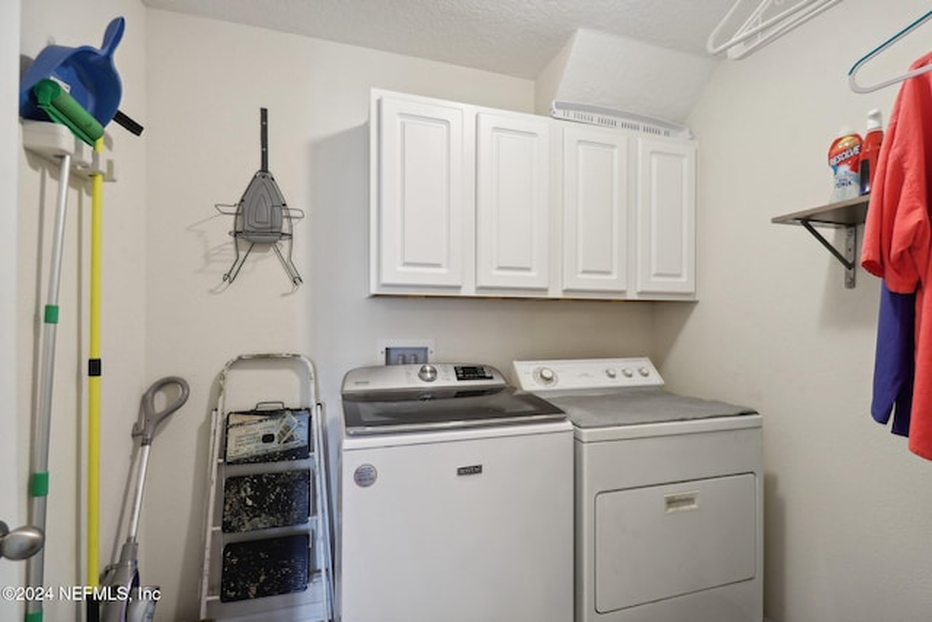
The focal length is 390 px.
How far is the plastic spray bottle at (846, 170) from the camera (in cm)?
119.2
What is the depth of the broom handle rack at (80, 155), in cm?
93.6
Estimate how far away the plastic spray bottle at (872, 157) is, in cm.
114.1
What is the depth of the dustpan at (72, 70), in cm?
102.2
